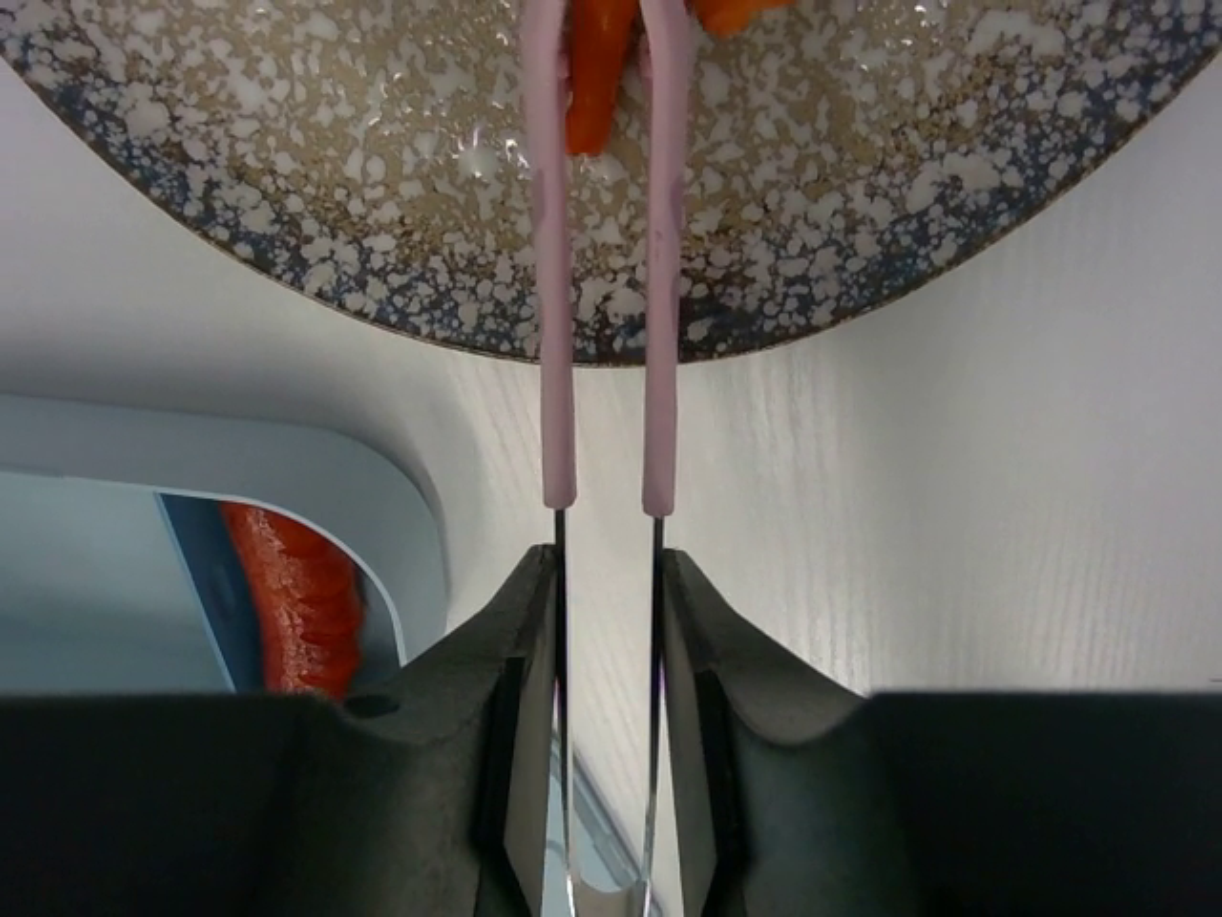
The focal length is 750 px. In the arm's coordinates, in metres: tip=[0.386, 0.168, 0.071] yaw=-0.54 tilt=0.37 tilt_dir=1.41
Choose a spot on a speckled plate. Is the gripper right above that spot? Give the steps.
Speckled plate: pixel (329, 138)
Where the gripper would land: (644, 425)
Error right in the picture ≈ -0.068 m
Error up in the picture ≈ 0.073 m
Picture right, in the arm's axes = (cos(yaw), sin(yaw)) = (cos(-0.54), sin(-0.54)) = (0.858, -0.514)
Picture up, in the arm's axes = (-sin(yaw), cos(yaw)) = (0.514, 0.858)
Move = error right × picture right + error up × picture up = -0.068 × (0.858, -0.514) + 0.073 × (0.514, 0.858) = (-0.021, 0.098) m
Target = tip + move = (0.386, 0.168) + (-0.021, 0.098) = (0.365, 0.266) m
Distance to move = √((-0.021)² + 0.098²) = 0.100 m
Lined up (within 0.02 m)? 0.100 ≥ 0.02, so no
